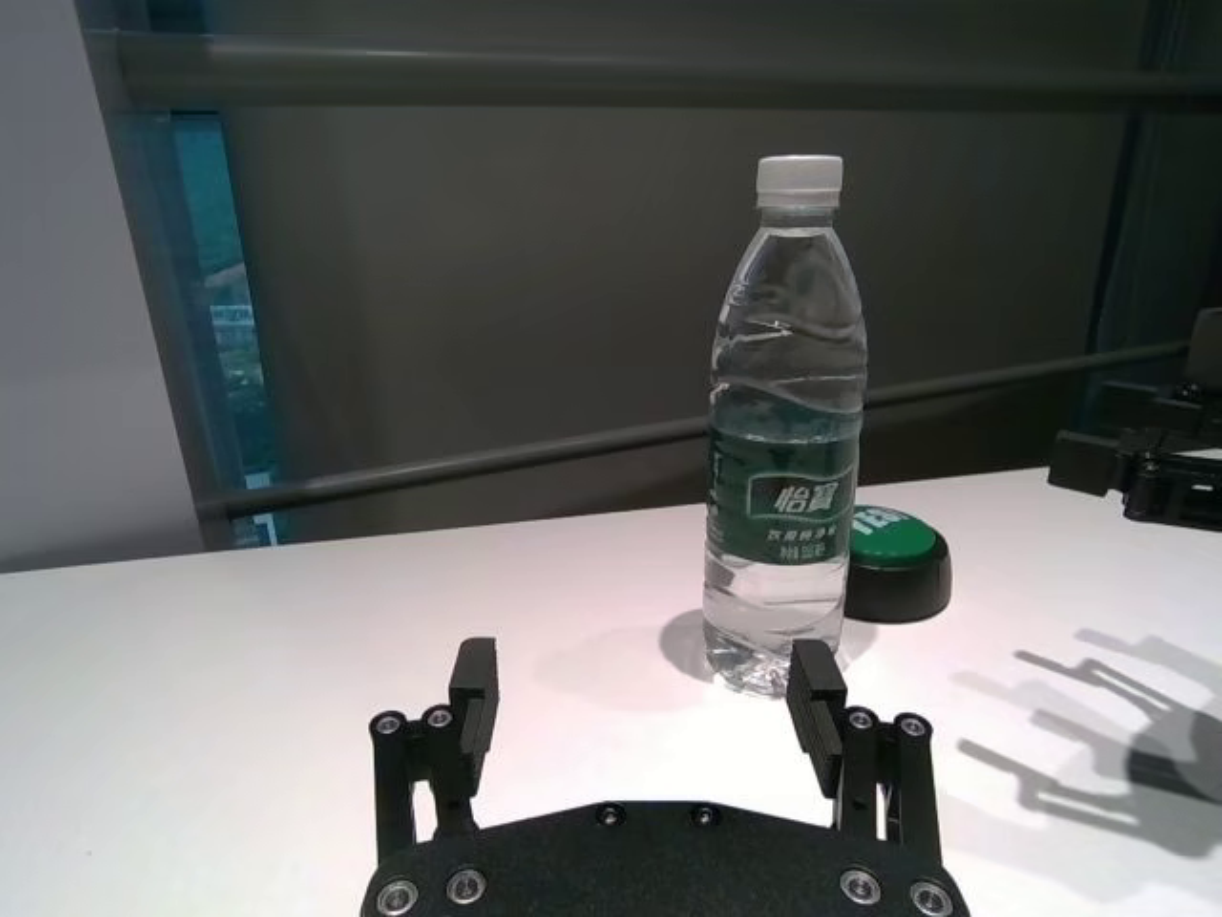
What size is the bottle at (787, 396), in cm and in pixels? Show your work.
Physical span ≈ 22.6 cm
Endpoints: (777, 694), (795, 158)
Apparent span = √((795 − 777)² + (694 − 158)²) = 536 px
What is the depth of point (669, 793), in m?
0.285
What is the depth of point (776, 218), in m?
0.279
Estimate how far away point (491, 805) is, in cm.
28.1
